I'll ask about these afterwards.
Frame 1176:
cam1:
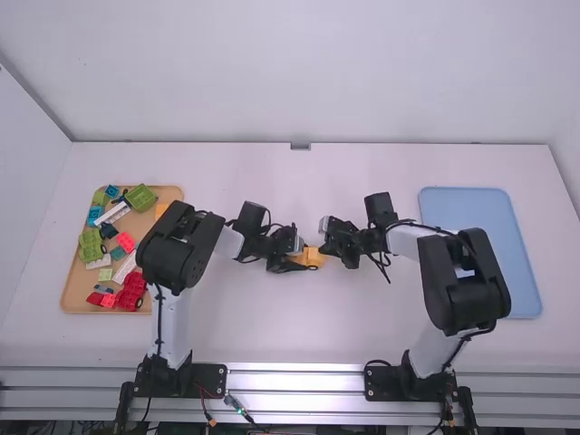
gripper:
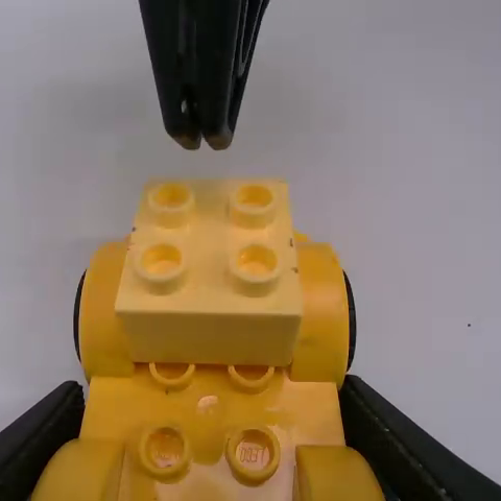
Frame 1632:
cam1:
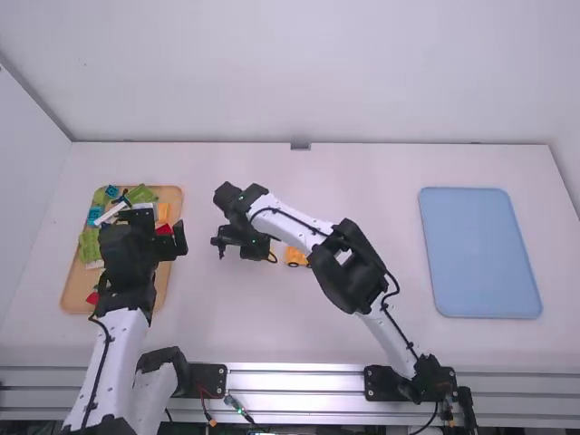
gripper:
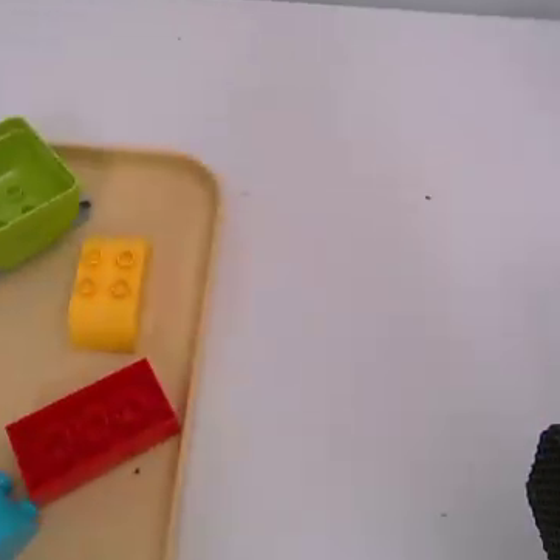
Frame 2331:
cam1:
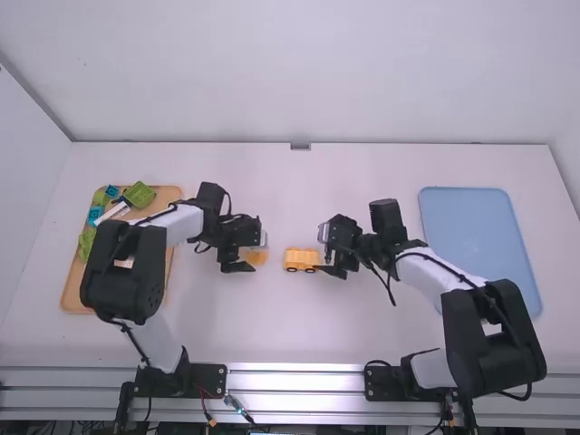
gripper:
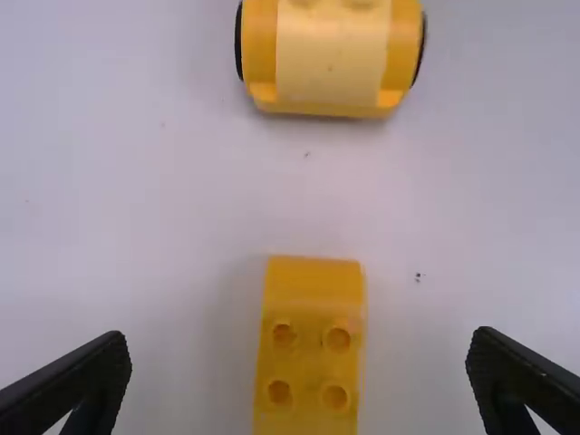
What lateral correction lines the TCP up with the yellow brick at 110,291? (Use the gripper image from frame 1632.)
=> 6.2 centimeters left to line up with the yellow brick at 110,291.
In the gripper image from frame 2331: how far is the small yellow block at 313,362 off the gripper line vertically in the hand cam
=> 1.1 centimeters down in the tool frame.
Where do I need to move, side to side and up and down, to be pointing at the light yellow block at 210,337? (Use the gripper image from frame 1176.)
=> Just 0.0 centimeters right and 2.6 centimeters up.
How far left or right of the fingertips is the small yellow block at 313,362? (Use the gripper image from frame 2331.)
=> My estimate is 0.4 centimeters right.
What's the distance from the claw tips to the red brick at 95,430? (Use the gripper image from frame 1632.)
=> I'd put it at 17.2 centimeters.
